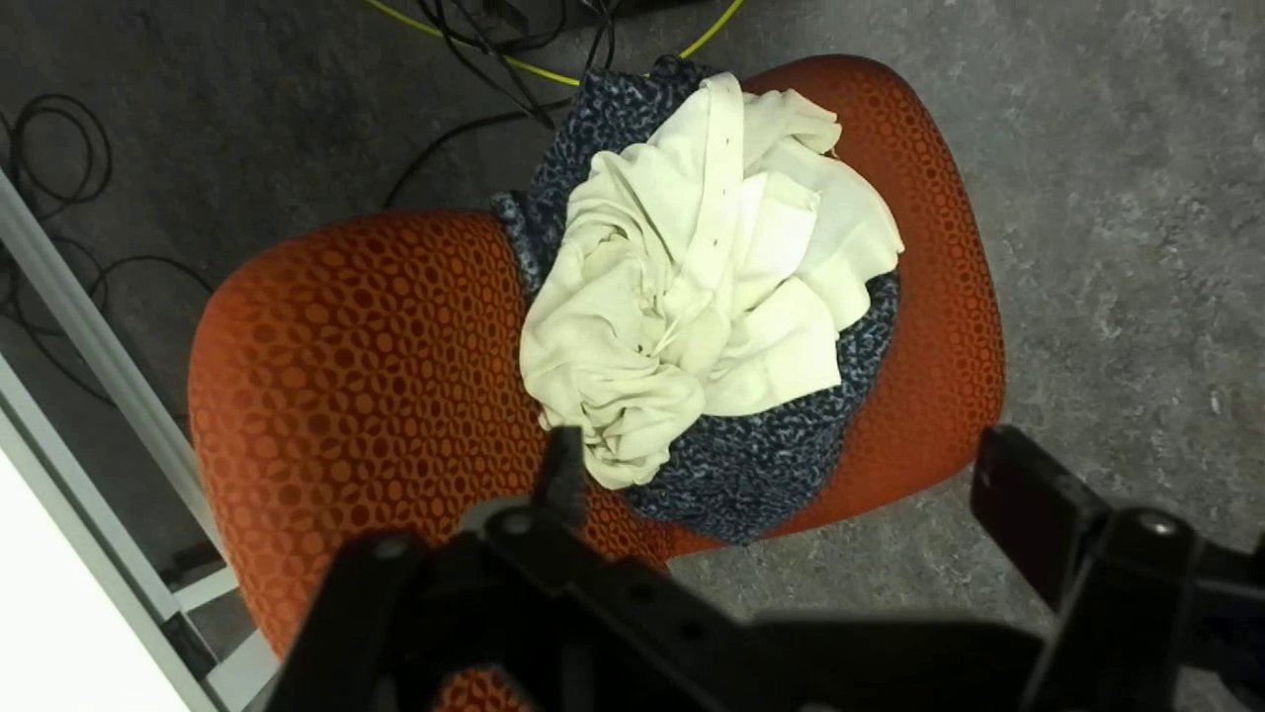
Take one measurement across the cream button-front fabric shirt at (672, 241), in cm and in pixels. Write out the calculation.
True size ≈ 27.1 cm
Opposite edges: (621, 152), (767, 408)
Apparent size = √((767 - 621)² + (408 - 152)²) = 295 px
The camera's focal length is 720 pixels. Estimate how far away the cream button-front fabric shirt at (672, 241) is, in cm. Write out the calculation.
Depth = focal length · true size / apparent size = 720 · 27.1 / 295 = 66.1 cm
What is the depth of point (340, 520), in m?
0.43
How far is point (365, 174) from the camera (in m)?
1.35
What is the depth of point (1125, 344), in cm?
120.8
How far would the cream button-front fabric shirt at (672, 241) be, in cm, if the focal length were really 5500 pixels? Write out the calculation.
Depth = focal length · true size / apparent size = 5500 · 27.1 / 295 = 505.3 cm
